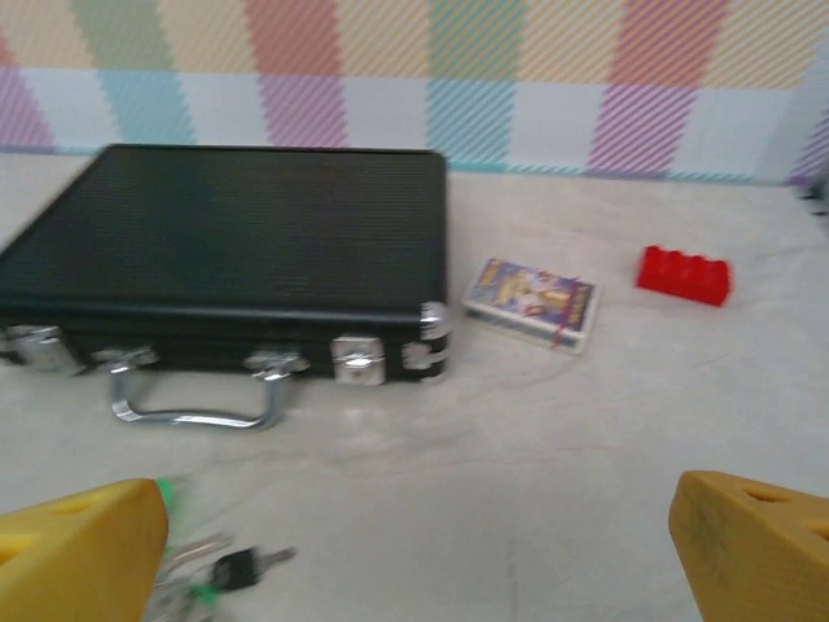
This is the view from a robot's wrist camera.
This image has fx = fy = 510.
Is the gripper going to be short of the small key even after moving 4.2 centimeters in the direction it points?
[A] No
[B] Yes
=> B
What about the black case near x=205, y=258, within 10 centimeters of the jaw tips?
[A] Yes
[B] No
=> B
What planar nudge makes the fingers point straight at the small key?
[A] left by 8.6 centimeters; down by 15.0 centimeters
[B] left by 8.6 centimeters; up by 15.0 centimeters
[C] right by 8.6 centimeters; down by 15.0 centimeters
[D] right by 8.6 centimeters; up by 15.0 centimeters
=> A
